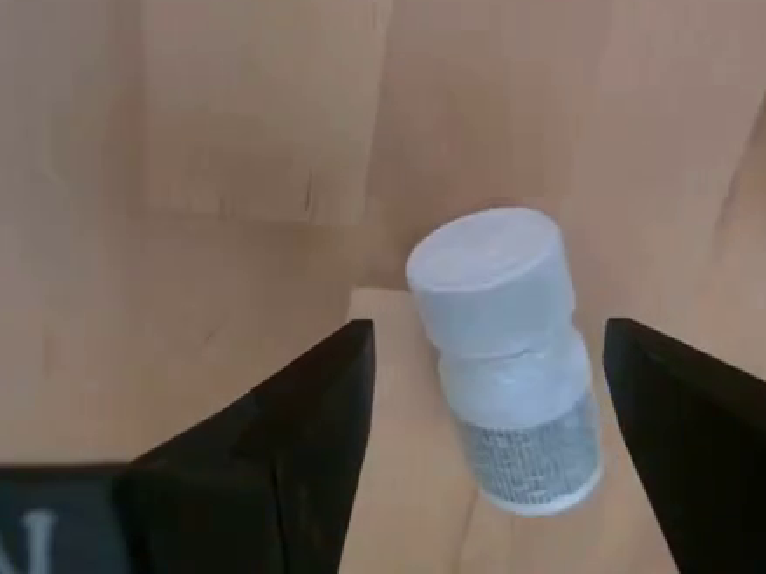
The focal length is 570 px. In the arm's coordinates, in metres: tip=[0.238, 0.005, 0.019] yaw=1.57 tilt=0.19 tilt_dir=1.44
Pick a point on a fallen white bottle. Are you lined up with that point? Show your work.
Fallen white bottle: at (505, 370)
Spot straight below the gripper: (479, 348)
Error right in the picture ≈ 0.005 m
Error up in the picture ≈ -0.005 m
Picture right, in the arm's axes = (cos(yaw), sin(yaw)) = (cos(1.57), sin(1.57)) = (0.001, 1.000)
Picture up, in the arm's axes = (-sin(yaw), cos(yaw)) = (-1.000, 0.001)
Move = error right × picture right + error up × picture up = 0.005 × (0.001, 1.000) + (-0.005) × (-1.000, 0.001) = (0.005, 0.005) m
Target = tip + move = (0.238, 0.005) + (0.005, 0.005) = (0.243, 0.010) m
Length of the move = √(0.005² + 0.005²) = 0.007 m
Lined up (within 0.02 m)? 0.007 < 0.02, so yes
